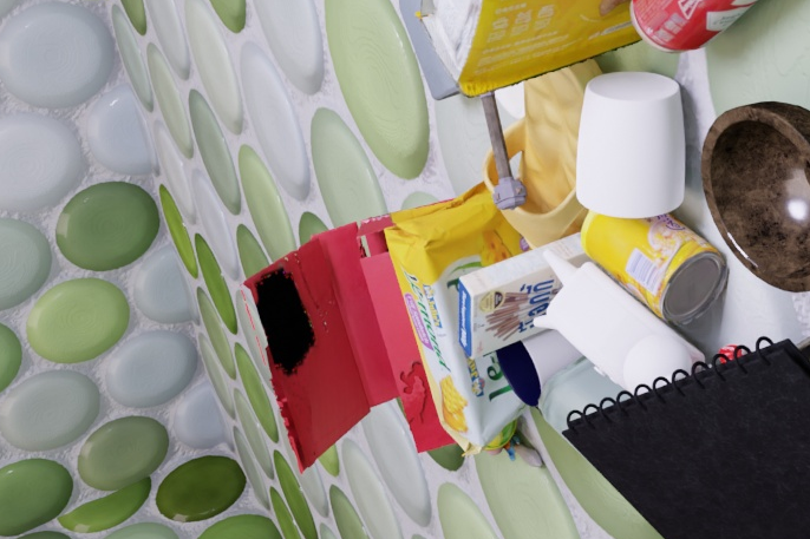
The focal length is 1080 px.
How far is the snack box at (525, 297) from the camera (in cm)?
93.2
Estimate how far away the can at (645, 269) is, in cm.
84.1
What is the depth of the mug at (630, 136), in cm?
81.7
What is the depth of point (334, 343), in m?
1.08
